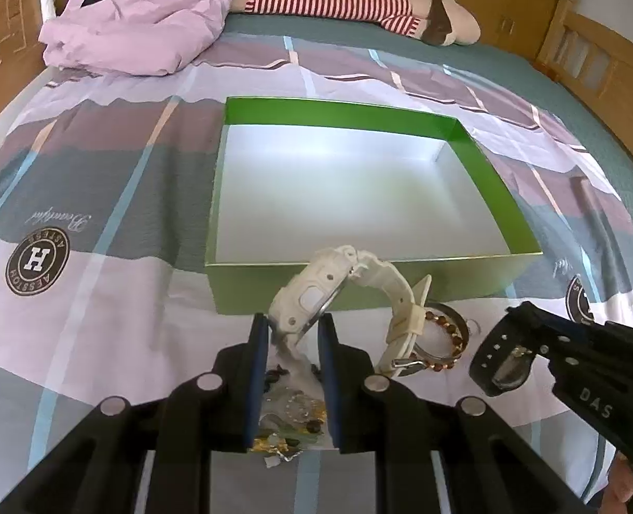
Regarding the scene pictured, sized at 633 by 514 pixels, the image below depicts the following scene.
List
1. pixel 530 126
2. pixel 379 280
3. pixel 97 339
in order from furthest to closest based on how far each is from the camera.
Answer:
1. pixel 530 126
2. pixel 97 339
3. pixel 379 280

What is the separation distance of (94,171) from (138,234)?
0.127 m

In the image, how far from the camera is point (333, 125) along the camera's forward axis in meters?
0.332

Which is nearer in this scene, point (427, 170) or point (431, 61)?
point (427, 170)

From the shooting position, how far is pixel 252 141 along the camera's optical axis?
33.2 cm

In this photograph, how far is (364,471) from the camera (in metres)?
0.185

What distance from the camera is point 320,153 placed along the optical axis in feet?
1.176

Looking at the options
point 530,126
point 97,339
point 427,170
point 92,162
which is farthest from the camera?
point 530,126

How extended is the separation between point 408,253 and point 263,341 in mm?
223

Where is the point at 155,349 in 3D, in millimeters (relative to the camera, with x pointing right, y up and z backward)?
(-117, -70, -207)

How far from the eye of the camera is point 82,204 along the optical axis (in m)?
0.268

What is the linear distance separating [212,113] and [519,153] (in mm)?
516

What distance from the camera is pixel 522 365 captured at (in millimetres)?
164

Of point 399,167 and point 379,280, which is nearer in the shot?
point 379,280

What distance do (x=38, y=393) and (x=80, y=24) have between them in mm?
563

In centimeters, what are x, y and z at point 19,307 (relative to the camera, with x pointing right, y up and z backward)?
(-26.5, -5.1, -19.2)

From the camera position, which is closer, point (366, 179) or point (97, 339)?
point (97, 339)

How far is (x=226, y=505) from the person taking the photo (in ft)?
0.512

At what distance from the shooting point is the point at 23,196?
256 mm

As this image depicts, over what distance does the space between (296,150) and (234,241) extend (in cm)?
14.2

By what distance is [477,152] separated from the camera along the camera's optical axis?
1.020 ft

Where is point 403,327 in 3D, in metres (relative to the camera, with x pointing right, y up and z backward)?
(0.038, -0.030, -0.131)

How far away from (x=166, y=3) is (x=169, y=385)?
0.636m
